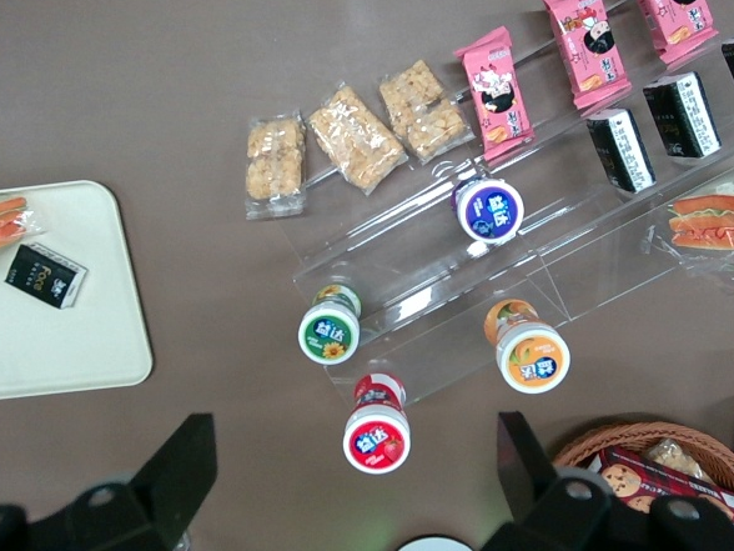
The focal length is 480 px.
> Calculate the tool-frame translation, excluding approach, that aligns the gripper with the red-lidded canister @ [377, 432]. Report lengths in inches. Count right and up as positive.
[-0.1, -4.8]
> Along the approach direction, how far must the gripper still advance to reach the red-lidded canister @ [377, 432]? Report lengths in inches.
8.6
